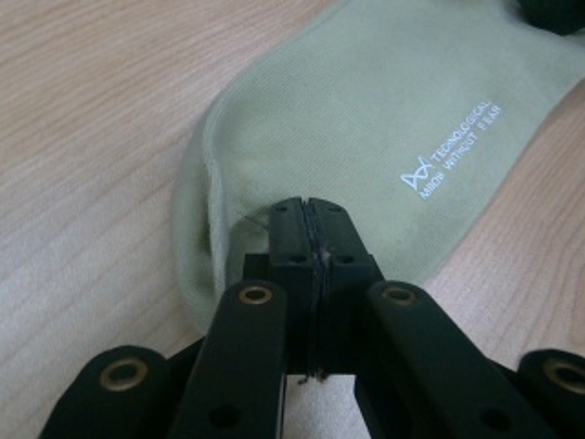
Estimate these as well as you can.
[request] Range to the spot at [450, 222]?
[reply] around 11.0 cm
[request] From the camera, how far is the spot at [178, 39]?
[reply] around 13.0 cm
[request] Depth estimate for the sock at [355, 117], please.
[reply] around 11.5 cm
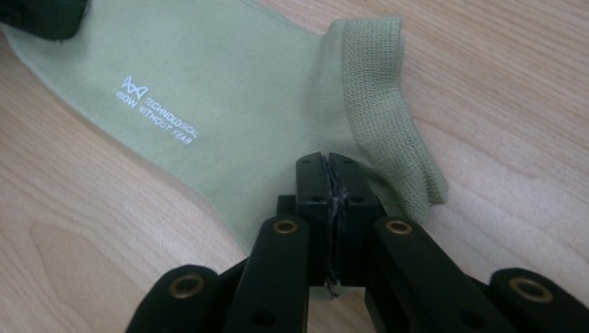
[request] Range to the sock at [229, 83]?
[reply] around 12.7 cm
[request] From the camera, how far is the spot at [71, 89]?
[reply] around 13.3 cm
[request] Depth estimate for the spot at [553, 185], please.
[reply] around 10.9 cm
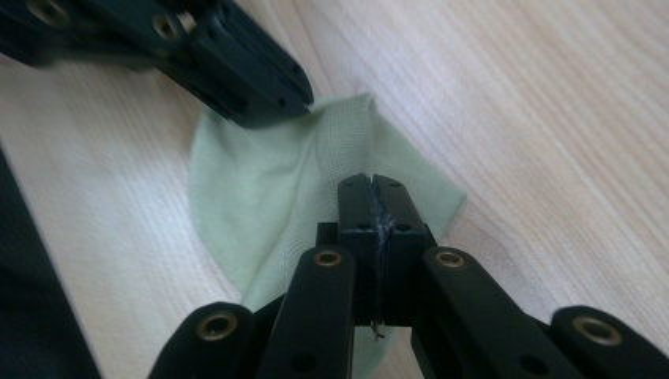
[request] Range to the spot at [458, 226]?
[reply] around 12.2 cm
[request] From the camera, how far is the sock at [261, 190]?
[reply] around 12.5 cm
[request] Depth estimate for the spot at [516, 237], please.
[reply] around 12.3 cm
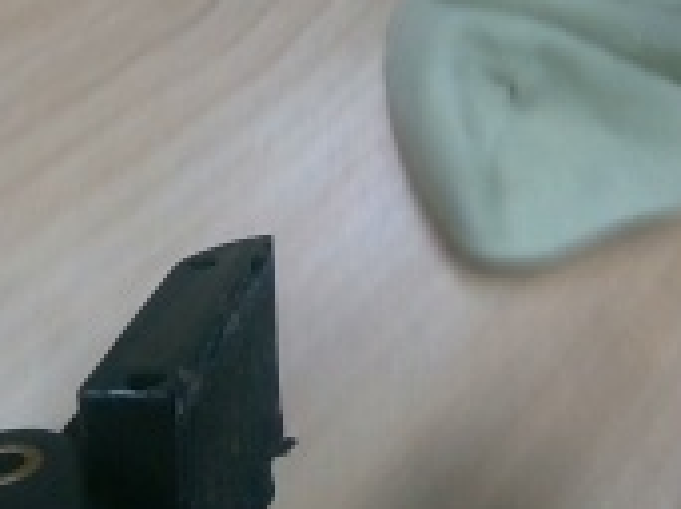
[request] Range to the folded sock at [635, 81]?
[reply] around 17.7 cm
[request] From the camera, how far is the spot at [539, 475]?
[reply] around 13.5 cm
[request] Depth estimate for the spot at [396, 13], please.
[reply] around 18.5 cm
